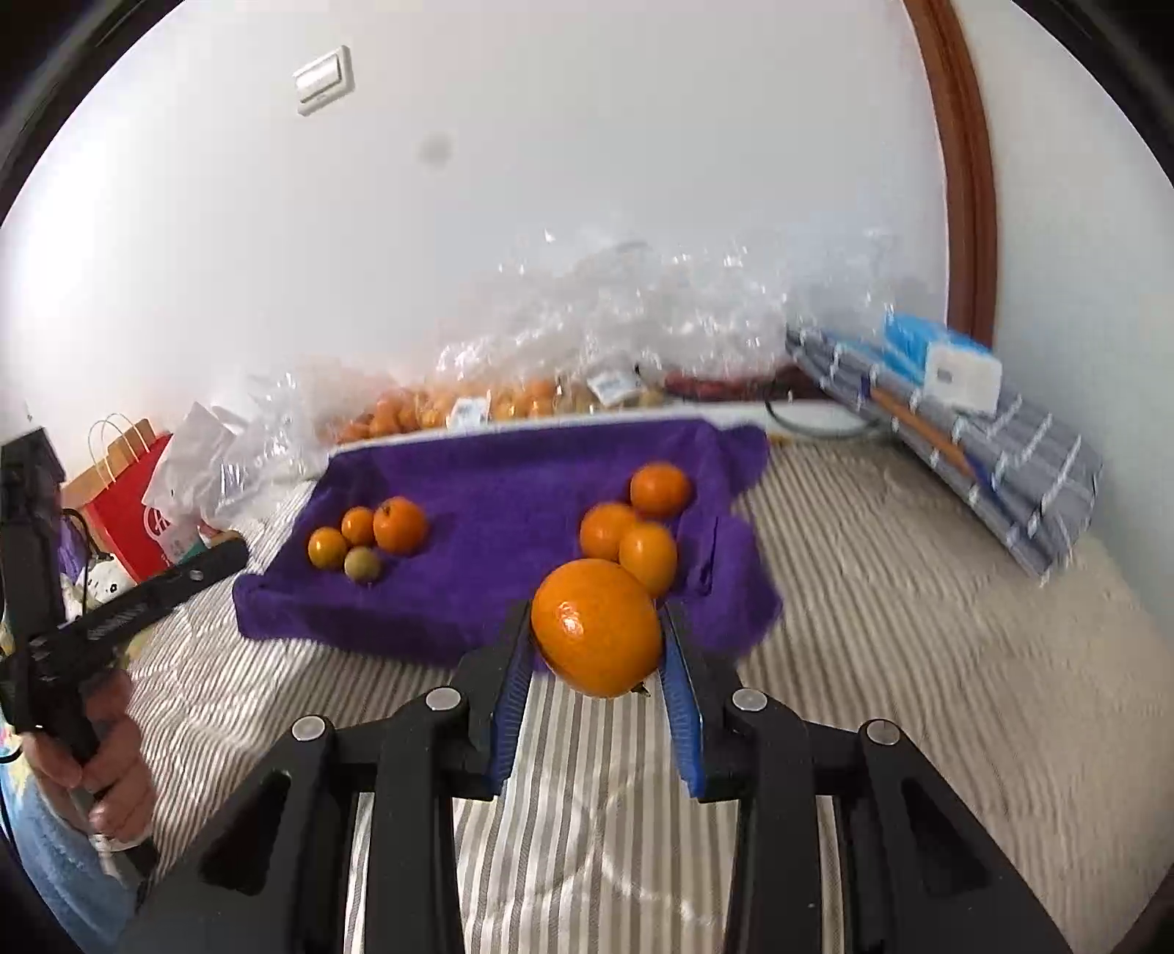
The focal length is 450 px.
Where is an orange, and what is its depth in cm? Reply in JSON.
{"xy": [593, 621], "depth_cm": 10.1}
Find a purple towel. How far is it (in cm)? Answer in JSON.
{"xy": [503, 501], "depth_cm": 35.5}
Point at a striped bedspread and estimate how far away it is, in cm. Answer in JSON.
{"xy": [601, 836], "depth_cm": 15.2}
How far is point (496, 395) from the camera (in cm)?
46.0
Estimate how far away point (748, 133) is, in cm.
36.4
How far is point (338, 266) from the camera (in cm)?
46.6
